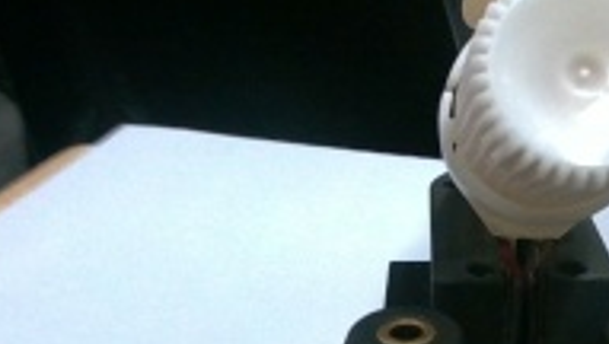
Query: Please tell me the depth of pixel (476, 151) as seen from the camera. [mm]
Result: 75
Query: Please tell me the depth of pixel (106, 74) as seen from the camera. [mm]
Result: 1595
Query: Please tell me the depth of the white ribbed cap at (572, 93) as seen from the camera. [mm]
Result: 69
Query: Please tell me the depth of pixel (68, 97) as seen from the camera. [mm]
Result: 1610
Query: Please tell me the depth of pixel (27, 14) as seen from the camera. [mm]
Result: 1510
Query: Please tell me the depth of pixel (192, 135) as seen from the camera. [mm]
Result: 673
